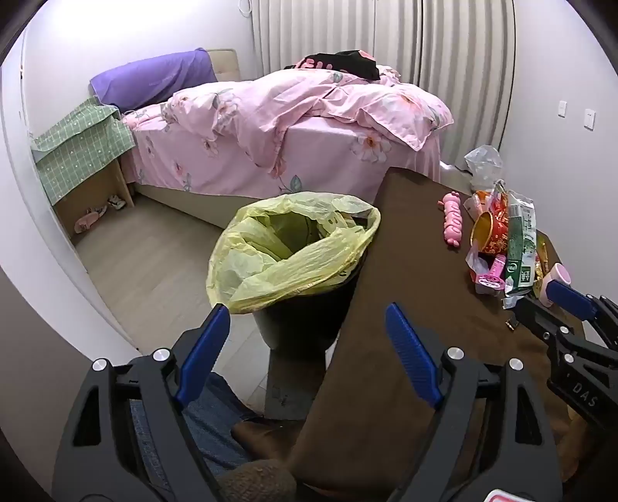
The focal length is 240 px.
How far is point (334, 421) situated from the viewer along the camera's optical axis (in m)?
0.16

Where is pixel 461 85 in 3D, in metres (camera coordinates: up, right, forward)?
(1.420, 1.369, 1.380)

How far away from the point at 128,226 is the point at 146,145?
53.4 cm

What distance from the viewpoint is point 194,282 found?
3.008ft

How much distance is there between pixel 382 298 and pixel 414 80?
7.253 feet

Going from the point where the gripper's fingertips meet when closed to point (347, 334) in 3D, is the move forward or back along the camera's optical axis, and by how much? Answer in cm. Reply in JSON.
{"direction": "forward", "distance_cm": 9.7}

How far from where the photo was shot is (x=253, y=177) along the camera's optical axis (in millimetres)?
788

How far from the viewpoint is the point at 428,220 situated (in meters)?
0.38

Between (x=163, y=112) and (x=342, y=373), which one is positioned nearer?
(x=342, y=373)

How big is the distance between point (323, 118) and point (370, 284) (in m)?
0.53

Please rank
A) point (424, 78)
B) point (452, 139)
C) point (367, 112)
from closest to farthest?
1. point (367, 112)
2. point (424, 78)
3. point (452, 139)

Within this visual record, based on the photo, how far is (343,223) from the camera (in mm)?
365

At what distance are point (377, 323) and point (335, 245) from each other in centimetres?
10.9

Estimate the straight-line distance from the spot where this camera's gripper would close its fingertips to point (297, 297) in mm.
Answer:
174

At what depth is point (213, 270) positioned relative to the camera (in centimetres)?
35.1

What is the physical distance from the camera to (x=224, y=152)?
0.78m

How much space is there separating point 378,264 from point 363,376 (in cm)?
14.9

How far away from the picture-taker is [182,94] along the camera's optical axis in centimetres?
71.4

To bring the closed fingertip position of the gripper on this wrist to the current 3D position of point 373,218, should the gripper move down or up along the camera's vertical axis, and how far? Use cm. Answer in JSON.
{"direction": "up", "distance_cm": 7.9}

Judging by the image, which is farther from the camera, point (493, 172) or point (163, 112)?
point (493, 172)

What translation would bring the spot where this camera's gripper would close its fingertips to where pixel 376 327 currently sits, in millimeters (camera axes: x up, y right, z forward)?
(-50, 75, 103)

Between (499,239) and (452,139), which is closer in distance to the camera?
(499,239)

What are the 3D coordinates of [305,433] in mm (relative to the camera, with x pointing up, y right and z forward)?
(-158, -1, 156)

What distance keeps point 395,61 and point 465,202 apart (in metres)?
1.98

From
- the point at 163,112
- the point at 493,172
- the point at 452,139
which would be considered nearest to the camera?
the point at 163,112

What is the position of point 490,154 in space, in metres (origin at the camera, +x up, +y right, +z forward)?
(0.733, 1.457, 1.349)

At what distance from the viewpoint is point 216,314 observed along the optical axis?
99mm
